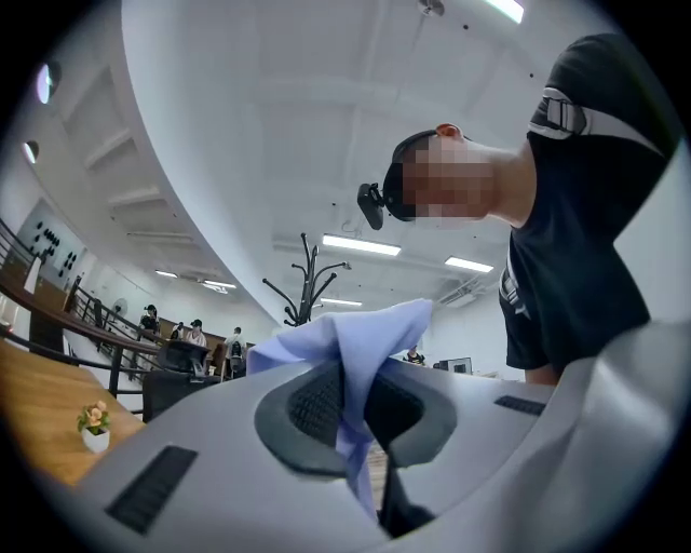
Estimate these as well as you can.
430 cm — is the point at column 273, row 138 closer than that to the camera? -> Yes.
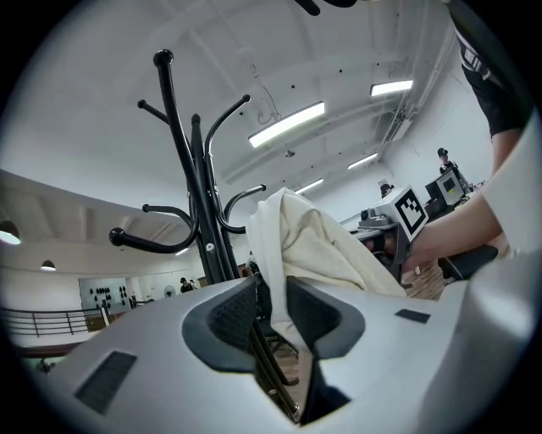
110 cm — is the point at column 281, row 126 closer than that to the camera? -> No.
